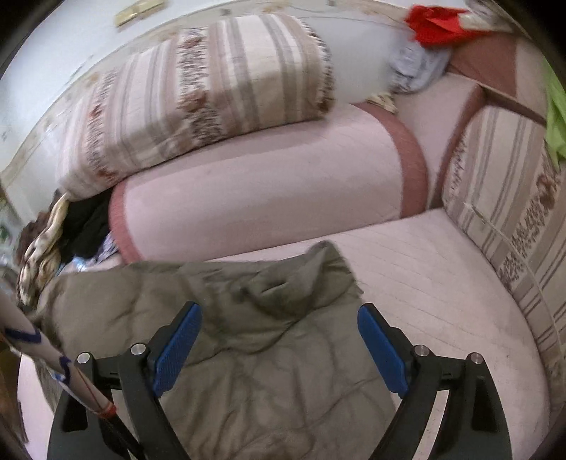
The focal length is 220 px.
- does point (229, 167) sit closer to the lens than the pale pink quilted sofa seat at (442, 283) does
True or false?
- false
- Report the depth value at point (393, 286). (in cm)
- approx. 32.9 centimeters
- am i right that point (219, 191) is further from camera than point (170, 350)
True or false?
- true
- Which of these two is further from the camera: point (136, 96), point (406, 125)?
- point (406, 125)
